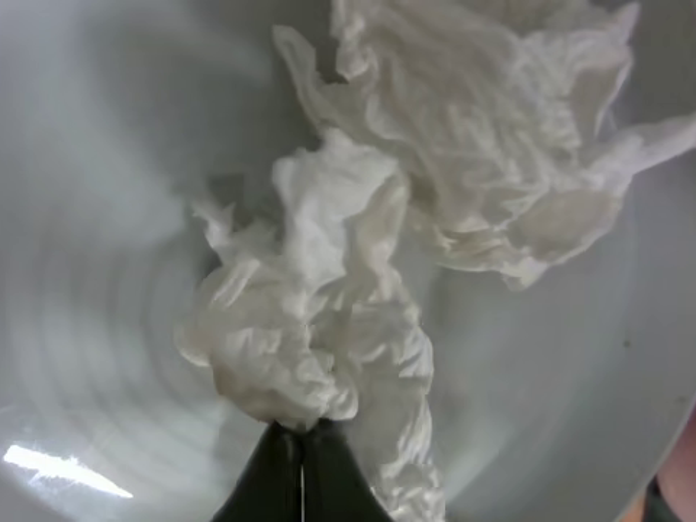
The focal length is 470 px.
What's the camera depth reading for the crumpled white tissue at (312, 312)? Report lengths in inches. ~3.8 inches
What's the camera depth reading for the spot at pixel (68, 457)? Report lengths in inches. ~4.0 inches
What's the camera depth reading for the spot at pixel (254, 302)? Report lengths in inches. ~3.6 inches
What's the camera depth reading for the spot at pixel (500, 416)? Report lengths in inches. ~5.2 inches
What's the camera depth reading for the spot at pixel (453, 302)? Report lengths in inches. ~4.6 inches
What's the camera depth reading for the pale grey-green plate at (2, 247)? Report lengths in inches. ~3.4 inches
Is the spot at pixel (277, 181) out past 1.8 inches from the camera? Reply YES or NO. YES
